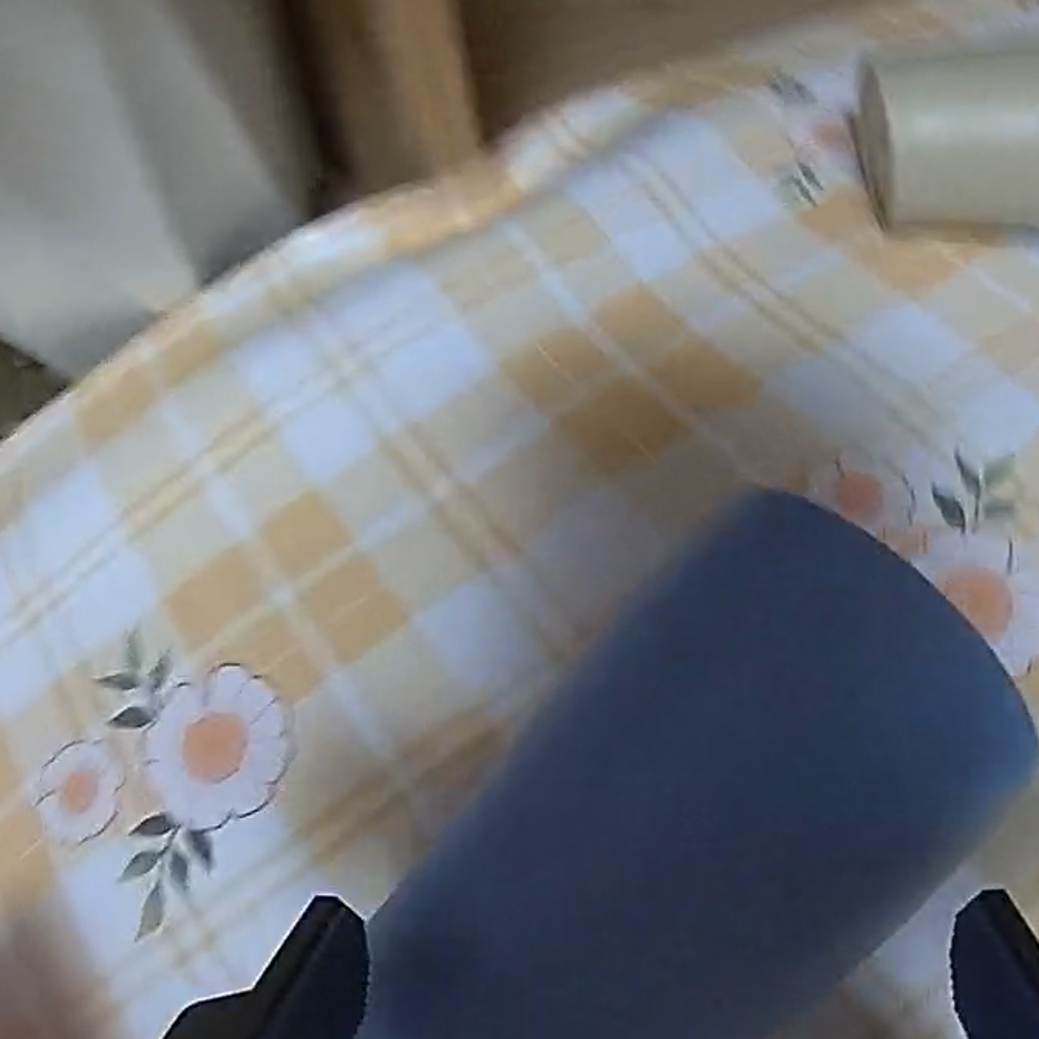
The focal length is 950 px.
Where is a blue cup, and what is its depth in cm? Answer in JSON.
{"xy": [693, 832], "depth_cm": 12.3}
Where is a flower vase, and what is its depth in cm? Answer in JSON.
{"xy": [28, 74], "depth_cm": 15.2}
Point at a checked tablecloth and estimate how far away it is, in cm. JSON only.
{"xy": [384, 492], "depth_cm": 22.2}
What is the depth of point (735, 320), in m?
0.243
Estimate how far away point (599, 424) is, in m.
0.229
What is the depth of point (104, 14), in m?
0.154
